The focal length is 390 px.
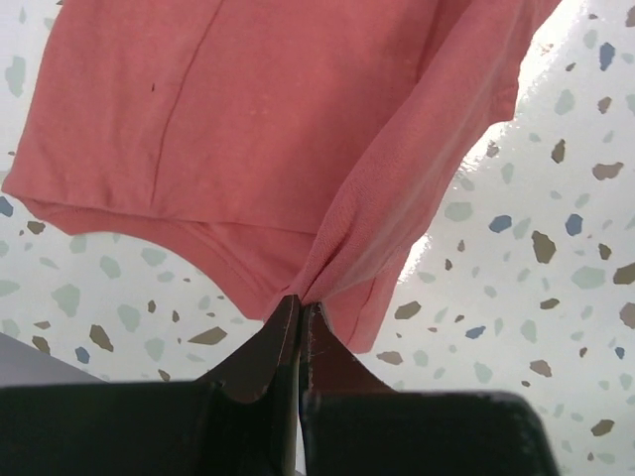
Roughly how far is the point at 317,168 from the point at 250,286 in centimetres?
10.1

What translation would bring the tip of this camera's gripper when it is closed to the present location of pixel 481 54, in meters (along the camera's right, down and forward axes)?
(0.082, -0.112, 0.031)

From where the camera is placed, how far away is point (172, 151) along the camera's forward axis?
0.876 feet

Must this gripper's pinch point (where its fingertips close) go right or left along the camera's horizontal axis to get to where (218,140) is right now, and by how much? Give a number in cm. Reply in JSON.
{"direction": "left", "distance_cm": 6.4}

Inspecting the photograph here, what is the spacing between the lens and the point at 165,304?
30.4 cm

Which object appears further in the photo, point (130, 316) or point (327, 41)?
point (130, 316)

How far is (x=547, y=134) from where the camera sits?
0.835 ft

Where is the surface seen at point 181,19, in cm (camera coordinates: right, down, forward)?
(-9.1, -14.2, 24.4)

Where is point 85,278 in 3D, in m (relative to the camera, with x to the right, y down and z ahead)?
(-0.187, 0.029, 0.301)

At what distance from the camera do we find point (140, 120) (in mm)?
262

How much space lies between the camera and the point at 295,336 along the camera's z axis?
0.103 meters

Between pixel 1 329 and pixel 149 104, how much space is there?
0.232 metres

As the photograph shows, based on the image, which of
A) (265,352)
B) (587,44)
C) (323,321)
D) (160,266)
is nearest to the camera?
(265,352)

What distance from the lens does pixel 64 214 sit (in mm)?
278

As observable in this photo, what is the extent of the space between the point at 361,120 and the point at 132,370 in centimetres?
27.4

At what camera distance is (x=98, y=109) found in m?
0.260

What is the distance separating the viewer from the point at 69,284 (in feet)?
0.996

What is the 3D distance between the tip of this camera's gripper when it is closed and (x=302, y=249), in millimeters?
131

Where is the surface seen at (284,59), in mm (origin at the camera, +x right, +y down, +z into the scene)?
(-26, -118, 249)

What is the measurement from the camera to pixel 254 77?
25.3cm

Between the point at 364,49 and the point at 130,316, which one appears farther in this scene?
the point at 130,316

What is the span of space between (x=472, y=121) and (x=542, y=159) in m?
0.070

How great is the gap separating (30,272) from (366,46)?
30.5 cm

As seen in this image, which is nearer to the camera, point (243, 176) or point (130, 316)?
point (243, 176)

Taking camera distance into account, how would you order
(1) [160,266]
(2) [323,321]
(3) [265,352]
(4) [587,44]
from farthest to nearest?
(1) [160,266] > (4) [587,44] > (2) [323,321] > (3) [265,352]

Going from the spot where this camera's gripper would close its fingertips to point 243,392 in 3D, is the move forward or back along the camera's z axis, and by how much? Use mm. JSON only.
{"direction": "back", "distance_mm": 82}

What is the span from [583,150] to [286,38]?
0.689 ft
